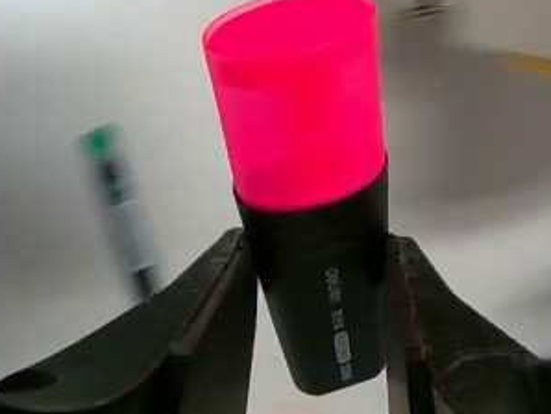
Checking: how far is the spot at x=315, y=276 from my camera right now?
13.6 centimeters.

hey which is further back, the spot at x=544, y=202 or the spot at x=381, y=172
The spot at x=544, y=202.

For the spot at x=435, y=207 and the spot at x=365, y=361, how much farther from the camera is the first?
24.4 centimeters.

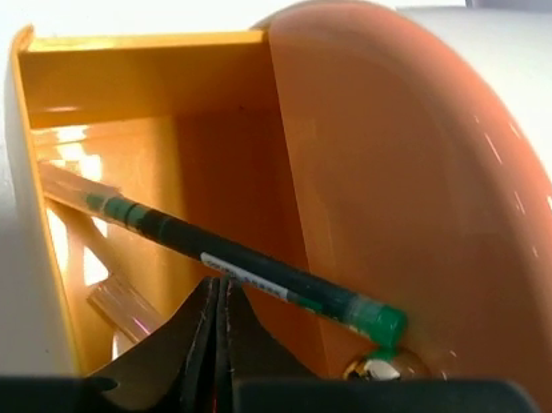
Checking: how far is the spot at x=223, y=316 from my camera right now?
11.0 centimeters.

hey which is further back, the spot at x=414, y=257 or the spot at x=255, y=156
The spot at x=255, y=156.

